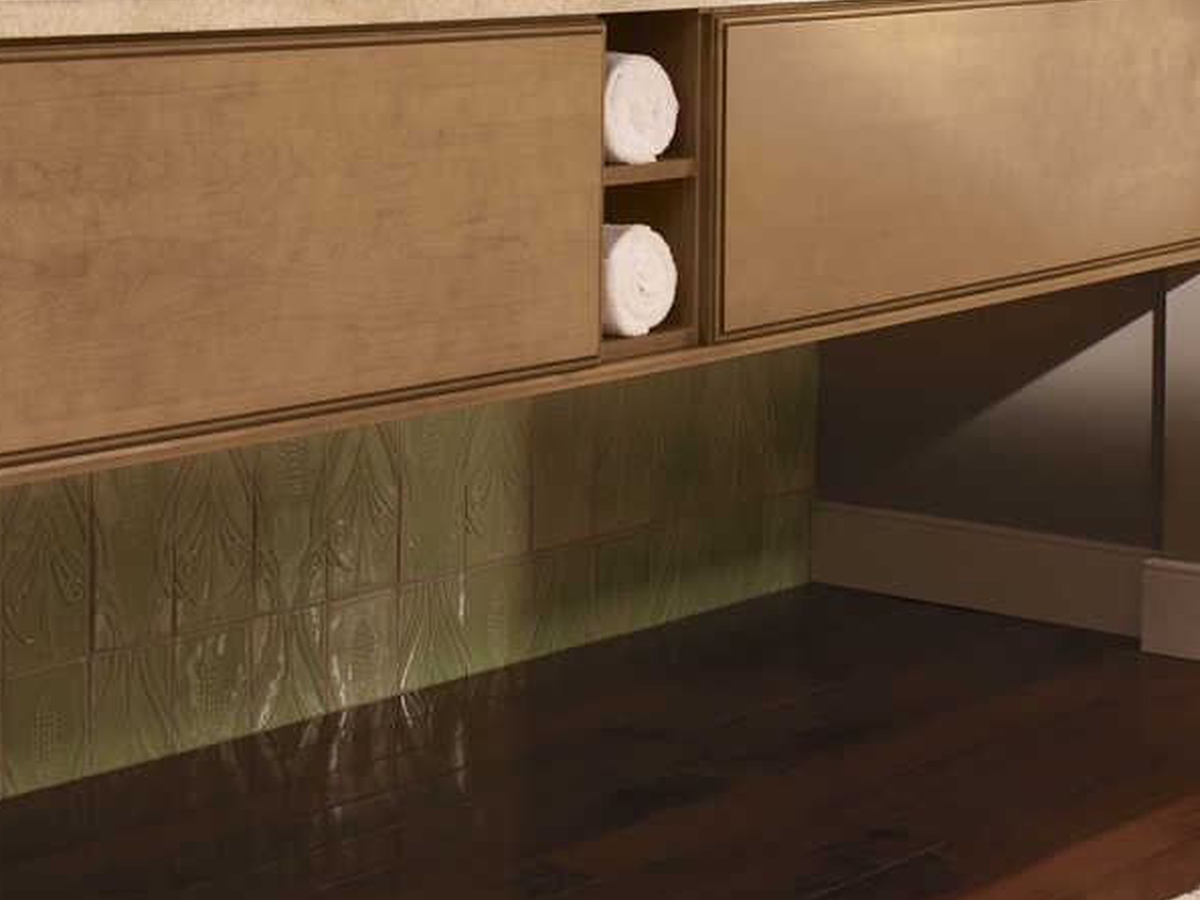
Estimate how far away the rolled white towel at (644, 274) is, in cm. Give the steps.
Endpoints: (639, 223), (639, 338)
Physical span ≈ 11.1 cm
Apparent span = 338 - 223 = 115 px
Focal length ≈ 2600 px
Distance from the camera = focal length * physical span / apparent span = 2600 * 11.1 / 115 = 251.0 cm
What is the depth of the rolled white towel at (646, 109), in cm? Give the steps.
Endpoints: (641, 54), (641, 166)
Physical span ≈ 10.7 cm
Apparent span = 166 - 54 = 112 px
Distance from the camera = focal length * physical span / apparent span = 2600 * 10.7 / 112 = 248.4 cm
